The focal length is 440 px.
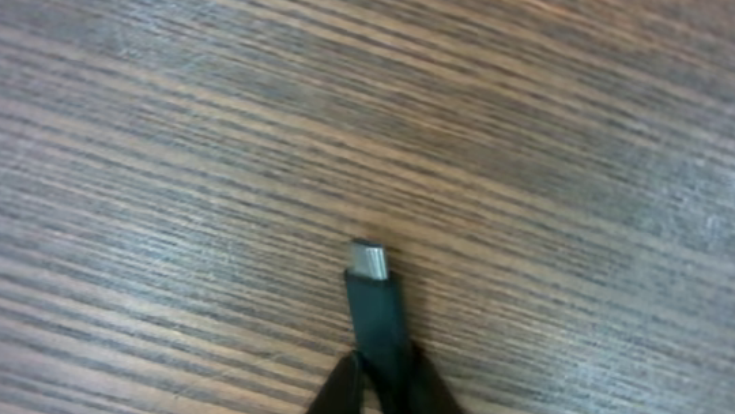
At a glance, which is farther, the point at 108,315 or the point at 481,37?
the point at 108,315

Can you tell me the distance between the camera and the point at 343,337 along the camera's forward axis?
0.093 meters

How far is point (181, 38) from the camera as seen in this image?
7.6 centimetres

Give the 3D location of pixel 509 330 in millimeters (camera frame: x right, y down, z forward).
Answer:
(29, 25, 89)

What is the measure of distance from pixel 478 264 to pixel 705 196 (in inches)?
1.68

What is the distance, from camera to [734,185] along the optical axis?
0.249 feet

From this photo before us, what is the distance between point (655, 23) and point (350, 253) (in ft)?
0.214

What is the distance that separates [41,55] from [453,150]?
0.243 ft

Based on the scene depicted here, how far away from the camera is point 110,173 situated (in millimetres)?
86

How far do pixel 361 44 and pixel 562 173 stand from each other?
0.138 ft

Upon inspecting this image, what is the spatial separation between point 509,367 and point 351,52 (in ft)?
0.232

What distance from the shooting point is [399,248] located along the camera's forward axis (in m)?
0.085

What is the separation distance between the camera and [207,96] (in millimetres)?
79

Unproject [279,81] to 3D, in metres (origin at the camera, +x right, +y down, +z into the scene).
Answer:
(-0.015, -0.022, 0.077)

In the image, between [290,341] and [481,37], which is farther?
[290,341]

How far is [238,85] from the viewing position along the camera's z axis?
0.078 metres

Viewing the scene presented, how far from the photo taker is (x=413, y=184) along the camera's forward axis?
0.266 feet

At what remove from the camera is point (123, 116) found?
82 millimetres

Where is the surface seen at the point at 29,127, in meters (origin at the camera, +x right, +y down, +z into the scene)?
(-0.062, -0.015, 0.084)

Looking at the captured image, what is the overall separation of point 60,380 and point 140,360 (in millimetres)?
22
